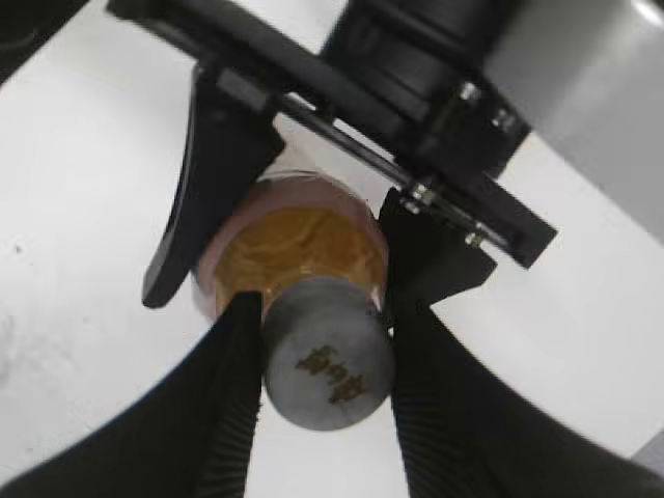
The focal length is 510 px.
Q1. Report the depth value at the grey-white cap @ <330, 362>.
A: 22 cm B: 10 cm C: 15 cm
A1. B

